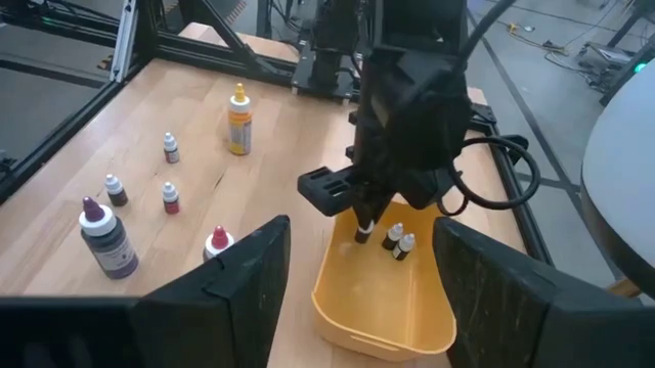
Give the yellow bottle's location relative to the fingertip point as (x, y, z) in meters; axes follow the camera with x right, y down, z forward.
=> (-0.136, -0.114, 0.371)
